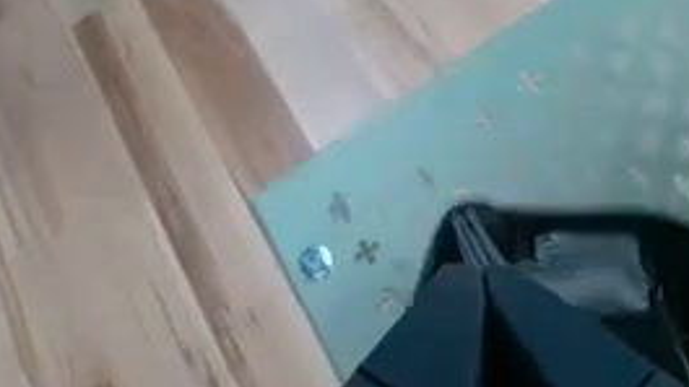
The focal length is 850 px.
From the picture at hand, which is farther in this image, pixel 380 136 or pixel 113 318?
pixel 113 318

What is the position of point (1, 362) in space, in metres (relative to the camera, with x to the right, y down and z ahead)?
(-0.175, 0.086, 0.452)

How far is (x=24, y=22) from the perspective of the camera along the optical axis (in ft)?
1.724

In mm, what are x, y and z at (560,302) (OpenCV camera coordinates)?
(23, 12, 90)

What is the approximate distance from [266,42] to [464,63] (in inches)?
9.23

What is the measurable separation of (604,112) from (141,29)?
1.102 ft

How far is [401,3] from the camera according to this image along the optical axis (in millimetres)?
434

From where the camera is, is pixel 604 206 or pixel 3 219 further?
pixel 3 219

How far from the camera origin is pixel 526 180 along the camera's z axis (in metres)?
0.221

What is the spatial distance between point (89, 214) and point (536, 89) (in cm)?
30.3

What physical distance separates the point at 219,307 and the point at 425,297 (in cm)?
33.3

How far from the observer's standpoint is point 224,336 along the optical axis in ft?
1.348

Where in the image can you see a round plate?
[666,307]

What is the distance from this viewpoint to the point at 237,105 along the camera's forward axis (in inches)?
17.74

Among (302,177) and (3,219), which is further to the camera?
(3,219)

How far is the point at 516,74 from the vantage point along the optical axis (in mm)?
232

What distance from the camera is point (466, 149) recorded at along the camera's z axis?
0.230m

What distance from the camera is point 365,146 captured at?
0.242 meters
